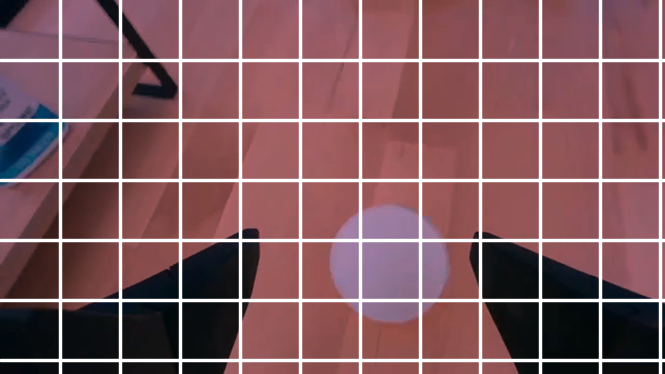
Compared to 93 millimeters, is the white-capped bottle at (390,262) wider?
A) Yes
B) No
B) No
